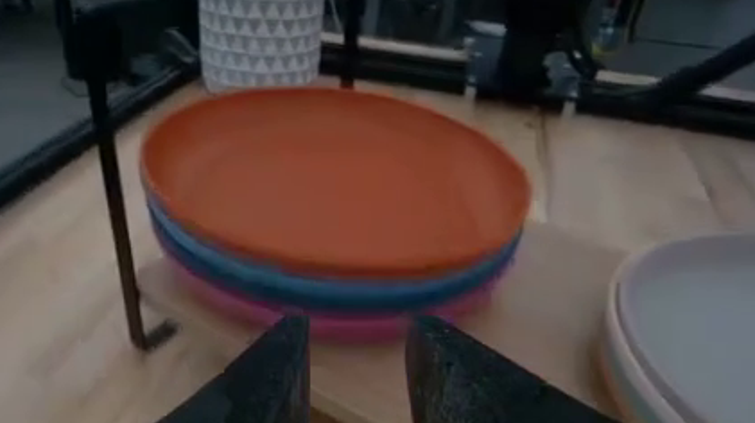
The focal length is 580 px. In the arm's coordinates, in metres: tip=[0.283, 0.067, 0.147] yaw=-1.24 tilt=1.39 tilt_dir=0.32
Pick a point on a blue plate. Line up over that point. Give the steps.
Blue plate: pixel (273, 278)
Where the gripper would land: below the image
Offset right in the image: about -0.024 m
Offset up in the image: about 0.109 m
Image right, in the arm's axes = (cos(yaw), sin(yaw)) = (cos(-1.24), sin(-1.24)) = (0.325, -0.946)
Image up, in the arm's axes = (-sin(yaw), cos(yaw)) = (0.946, 0.325)
Move = offset right * image right + offset up * image up = -0.024 * (0.325, -0.946) + 0.109 * (0.946, 0.325) = (0.095, 0.058) m
Goal = tip + move = (0.283, 0.067) + (0.095, 0.058) = (0.378, 0.125) m
Length of the move = sqrt(0.095^2 + 0.058^2) = 0.111 m
Lined up before the move (within 0.02 m)? 0.111 >= 0.02, so no
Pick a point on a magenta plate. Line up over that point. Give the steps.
Magenta plate: pixel (354, 325)
Where the gripper would land: below the image
Offset right in the image: about 0.010 m
Offset up in the image: about 0.107 m
Image right, in the arm's axes = (cos(yaw), sin(yaw)) = (cos(-1.24), sin(-1.24)) = (0.325, -0.946)
Image up, in the arm's axes = (-sin(yaw), cos(yaw)) = (0.946, 0.325)
Move = offset right * image right + offset up * image up = 0.010 * (0.325, -0.946) + 0.107 * (0.946, 0.325) = (0.104, 0.025) m
Goal = tip + move = (0.283, 0.067) + (0.104, 0.025) = (0.387, 0.092) m
Length of the move = sqrt(0.104^2 + 0.025^2) = 0.107 m
Lined up before the move (within 0.02 m)? 0.107 >= 0.02, so no
